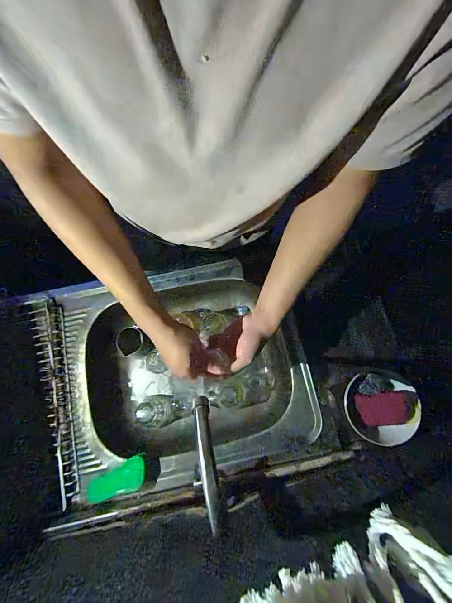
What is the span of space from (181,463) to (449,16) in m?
0.735

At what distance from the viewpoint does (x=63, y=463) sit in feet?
1.871

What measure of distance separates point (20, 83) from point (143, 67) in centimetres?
9.6

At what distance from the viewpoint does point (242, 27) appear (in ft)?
0.577

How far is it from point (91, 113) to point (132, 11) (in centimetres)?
8.9

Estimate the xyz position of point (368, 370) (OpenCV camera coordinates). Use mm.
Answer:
(302, 146, 585)

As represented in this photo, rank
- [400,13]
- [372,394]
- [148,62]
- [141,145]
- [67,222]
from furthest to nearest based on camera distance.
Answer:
[372,394], [67,222], [141,145], [148,62], [400,13]

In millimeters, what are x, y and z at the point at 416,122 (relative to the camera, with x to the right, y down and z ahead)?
(165, -155, 238)

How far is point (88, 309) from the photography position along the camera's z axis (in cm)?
66.4

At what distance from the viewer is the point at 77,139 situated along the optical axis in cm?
25.7

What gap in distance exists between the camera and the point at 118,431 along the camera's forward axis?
69.4 cm

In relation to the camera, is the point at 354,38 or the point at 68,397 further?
the point at 68,397

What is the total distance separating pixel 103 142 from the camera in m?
0.261

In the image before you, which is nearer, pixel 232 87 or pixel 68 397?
pixel 232 87

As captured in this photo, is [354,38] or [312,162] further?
[312,162]

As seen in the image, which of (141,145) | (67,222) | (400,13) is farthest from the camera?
(67,222)

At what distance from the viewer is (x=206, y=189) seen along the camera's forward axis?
1.065 feet

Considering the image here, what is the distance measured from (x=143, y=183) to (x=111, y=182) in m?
0.037

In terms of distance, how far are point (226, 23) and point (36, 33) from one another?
0.123 m

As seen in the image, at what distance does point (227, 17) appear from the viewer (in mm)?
173

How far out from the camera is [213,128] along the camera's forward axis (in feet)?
0.794

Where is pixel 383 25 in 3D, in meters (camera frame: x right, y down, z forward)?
(0.096, -0.168, 0.168)

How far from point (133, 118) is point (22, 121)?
4.27 inches
